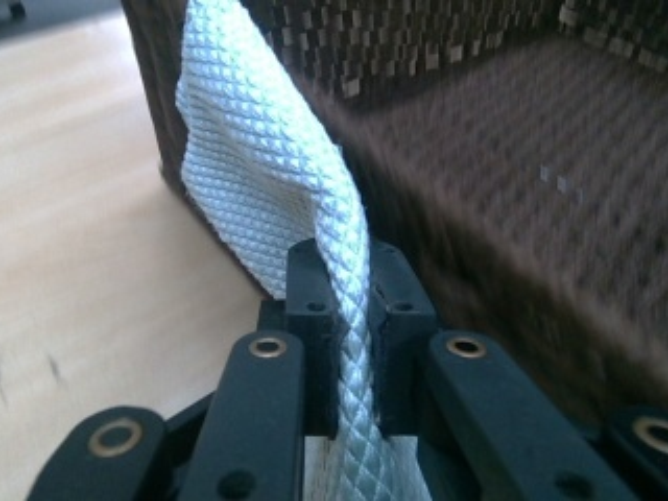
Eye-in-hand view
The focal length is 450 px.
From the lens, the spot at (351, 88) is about 30.8 cm away.
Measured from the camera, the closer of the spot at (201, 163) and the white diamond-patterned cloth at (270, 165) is the white diamond-patterned cloth at (270, 165).
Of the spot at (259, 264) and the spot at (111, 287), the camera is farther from the spot at (111, 287).
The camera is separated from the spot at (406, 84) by 33.0 cm.
